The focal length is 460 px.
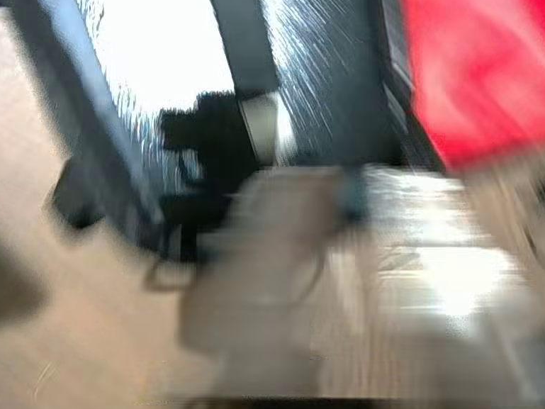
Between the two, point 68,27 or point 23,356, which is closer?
point 68,27

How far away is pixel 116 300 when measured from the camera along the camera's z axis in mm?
457

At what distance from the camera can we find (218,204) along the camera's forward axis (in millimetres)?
296

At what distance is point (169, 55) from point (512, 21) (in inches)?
9.14

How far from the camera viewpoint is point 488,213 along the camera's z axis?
0.497 metres

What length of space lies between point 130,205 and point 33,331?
249 mm

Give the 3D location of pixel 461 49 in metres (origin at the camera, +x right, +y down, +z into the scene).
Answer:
(0.131, -0.107, 0.306)

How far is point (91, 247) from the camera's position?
44.2 cm

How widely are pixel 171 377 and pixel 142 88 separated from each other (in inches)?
12.84

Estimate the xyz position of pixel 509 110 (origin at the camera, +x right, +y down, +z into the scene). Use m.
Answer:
(0.176, -0.070, 0.325)

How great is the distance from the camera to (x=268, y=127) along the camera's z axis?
0.946ft

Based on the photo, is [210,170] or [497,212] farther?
[497,212]

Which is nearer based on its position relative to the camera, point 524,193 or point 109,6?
point 109,6

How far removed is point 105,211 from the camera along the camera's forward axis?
11.08 inches

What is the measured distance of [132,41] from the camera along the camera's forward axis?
270mm

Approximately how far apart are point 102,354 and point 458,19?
43.6 centimetres

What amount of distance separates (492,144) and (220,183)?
20.4 centimetres

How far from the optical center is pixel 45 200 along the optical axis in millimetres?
427

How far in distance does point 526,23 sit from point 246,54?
7.81 inches

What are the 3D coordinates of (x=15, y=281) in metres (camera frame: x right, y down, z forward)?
(-0.235, 0.071, 0.439)

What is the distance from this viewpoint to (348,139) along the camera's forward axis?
0.297 m
